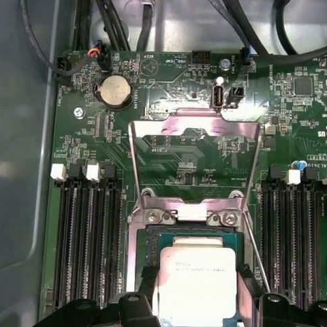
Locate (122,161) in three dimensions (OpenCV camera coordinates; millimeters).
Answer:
(-25, -1, 174)

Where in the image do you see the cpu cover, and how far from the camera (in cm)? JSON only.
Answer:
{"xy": [139, 164], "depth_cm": 17.3}

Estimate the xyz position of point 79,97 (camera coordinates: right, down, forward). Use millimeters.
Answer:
(-55, -44, 182)

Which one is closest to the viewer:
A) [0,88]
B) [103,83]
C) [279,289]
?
[0,88]

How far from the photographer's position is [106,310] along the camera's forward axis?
0.342 feet

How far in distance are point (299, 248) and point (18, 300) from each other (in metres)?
0.162

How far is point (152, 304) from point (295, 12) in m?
0.215

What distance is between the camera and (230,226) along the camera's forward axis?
159 mm

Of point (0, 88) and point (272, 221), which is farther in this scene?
point (272, 221)

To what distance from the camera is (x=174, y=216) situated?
0.532 feet

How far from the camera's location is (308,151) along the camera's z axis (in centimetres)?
16.6

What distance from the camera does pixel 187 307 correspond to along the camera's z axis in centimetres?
14.6

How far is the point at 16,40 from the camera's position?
0.144 meters

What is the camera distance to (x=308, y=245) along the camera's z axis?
0.154 meters

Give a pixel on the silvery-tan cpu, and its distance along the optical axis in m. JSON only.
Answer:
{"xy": [196, 273], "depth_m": 0.147}

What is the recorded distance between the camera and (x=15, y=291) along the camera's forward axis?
14.8 cm

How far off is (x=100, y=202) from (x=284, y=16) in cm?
18.6

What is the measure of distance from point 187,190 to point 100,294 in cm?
8.1
